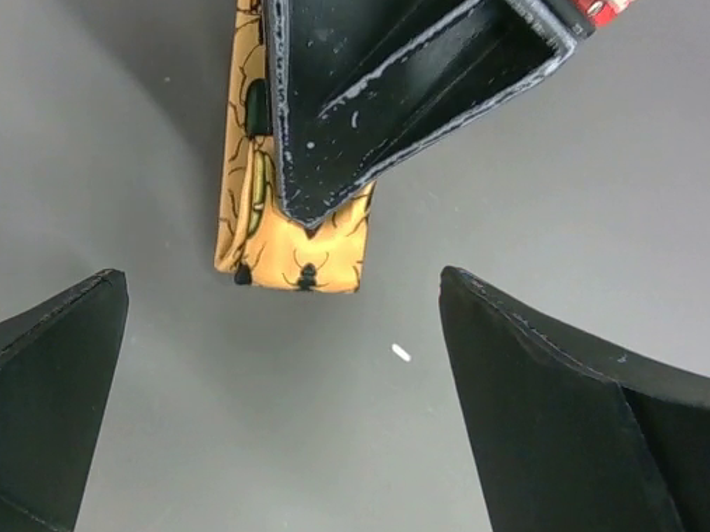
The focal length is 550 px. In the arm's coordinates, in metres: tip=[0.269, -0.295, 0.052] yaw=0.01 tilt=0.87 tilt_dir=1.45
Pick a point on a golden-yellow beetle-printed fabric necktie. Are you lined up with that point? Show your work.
Golden-yellow beetle-printed fabric necktie: pixel (265, 249)
Where the gripper would land if it went straight down: (270, 272)
Gap right in the image: about -0.002 m
Gap up in the image: about 0.007 m
Image right, in the arm's axes = (cos(yaw), sin(yaw)) = (cos(0.01), sin(0.01)) = (1.000, 0.010)
Image up, in the arm's axes = (-sin(yaw), cos(yaw)) = (-0.010, 1.000)
Move = gap right * image right + gap up * image up = -0.002 * (1.000, 0.010) + 0.007 * (-0.010, 1.000) = (-0.002, 0.007) m
Goal = tip + move = (0.269, -0.295) + (-0.002, 0.007) = (0.267, -0.288) m
Distance to move = sqrt((-0.002)^2 + 0.007^2) = 0.007 m
Lined up (within 0.02 m)? 0.007 < 0.02, so yes
